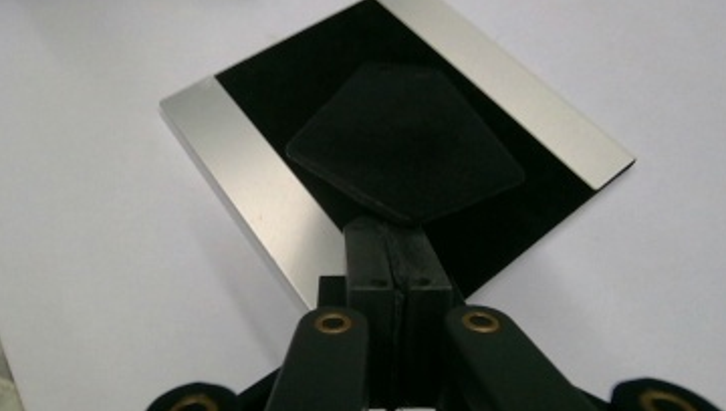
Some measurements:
**Question:** Estimate the camera's range to the square plate at x=259, y=194.
**Answer:** 189 millimetres

**Question:** Tell me the distance from the viewpoint to the point at x=313, y=254.
**Answer:** 178 millimetres

**Question:** the depth at the point at x=39, y=226?
**Answer:** 176 millimetres

**Question:** Of the point at x=355, y=333 and the point at x=230, y=138, which has the smaller depth?
**Answer:** The point at x=355, y=333

**Question:** distance from camera to the point at x=626, y=272?
**Answer:** 184 millimetres

**Question:** Measure how far the point at x=140, y=226 and the square plate at x=259, y=194 are from each other.
**Answer:** 51 millimetres

**Question:** Calculate the distance from the point at x=230, y=138 to the point at x=39, y=226.
**Answer:** 88 millimetres

**Question:** Distance of the point at x=626, y=272 relative to the point at x=313, y=254?
**Answer:** 129 millimetres

